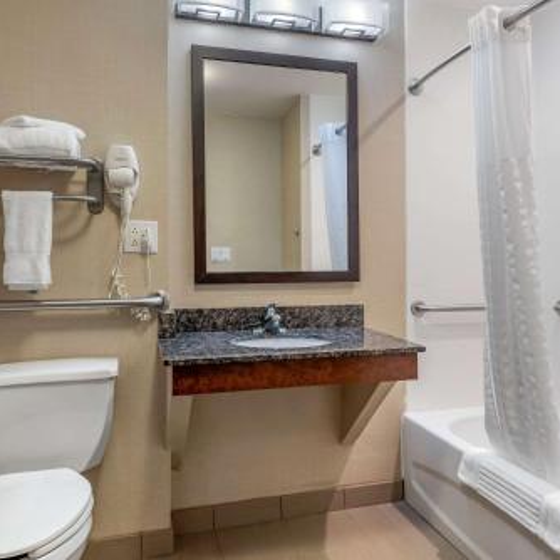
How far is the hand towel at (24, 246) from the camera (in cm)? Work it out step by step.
Edges: (27, 190), (27, 291)
Physical size ≈ 31.8 cm
Size in the image = 291 − 190 = 101 px
Focal length ≈ 470 px
Distance = focal length × physical size / size in the image = 470 × 31.8 / 101 = 148.0 cm
